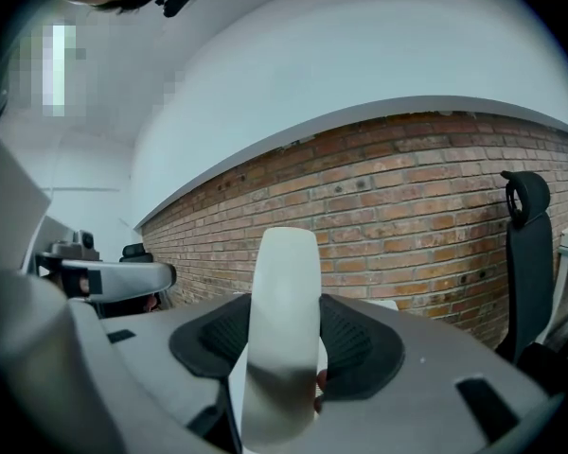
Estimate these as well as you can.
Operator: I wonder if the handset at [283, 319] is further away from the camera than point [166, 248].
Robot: No.
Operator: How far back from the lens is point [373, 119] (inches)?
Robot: ~16.1 inches.
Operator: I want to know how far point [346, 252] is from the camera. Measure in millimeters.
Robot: ~504 millimeters.
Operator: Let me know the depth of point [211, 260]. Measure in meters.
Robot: ~0.880 meters.
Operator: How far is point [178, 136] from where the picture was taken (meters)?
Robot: ~0.794 meters.
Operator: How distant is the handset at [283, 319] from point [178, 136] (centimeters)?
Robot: ~125.7 centimeters.
